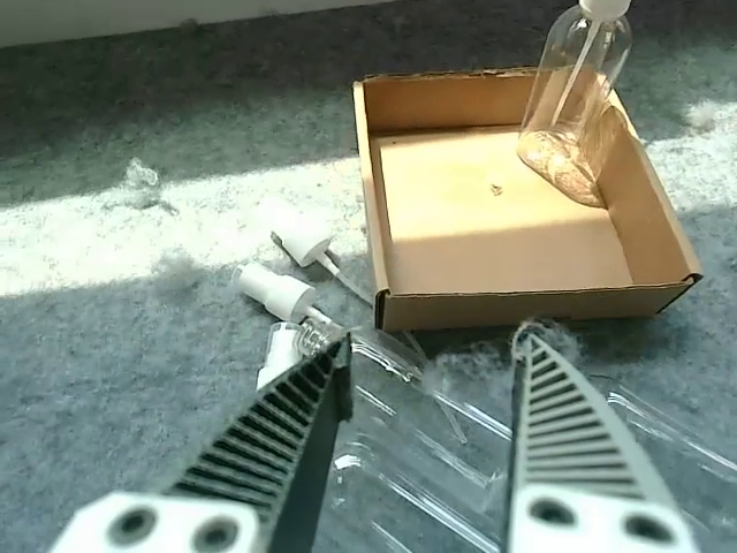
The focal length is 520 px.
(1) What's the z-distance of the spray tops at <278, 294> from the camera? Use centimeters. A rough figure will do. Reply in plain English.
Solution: Relative to the camera, the spray tops at <278, 294> sits at a depth of 26cm.
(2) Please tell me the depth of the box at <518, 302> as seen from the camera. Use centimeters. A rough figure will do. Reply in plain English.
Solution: Looking through the camera, the box at <518, 302> is about 25cm away.
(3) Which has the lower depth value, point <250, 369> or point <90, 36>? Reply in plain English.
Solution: In this photo, of point <250, 369> and point <90, 36>, the one closer to the camera is point <250, 369>.
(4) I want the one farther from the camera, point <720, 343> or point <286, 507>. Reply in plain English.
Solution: Comparing point <286, 507> and point <720, 343>, the more distant object is point <720, 343>.
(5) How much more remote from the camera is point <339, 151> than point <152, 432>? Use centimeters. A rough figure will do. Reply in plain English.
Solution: Relative to point <152, 432>, point <339, 151> is further back by 9cm.
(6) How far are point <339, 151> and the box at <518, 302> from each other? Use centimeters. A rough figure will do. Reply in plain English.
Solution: Taking depth into account, point <339, 151> and the box at <518, 302> are 16cm apart.
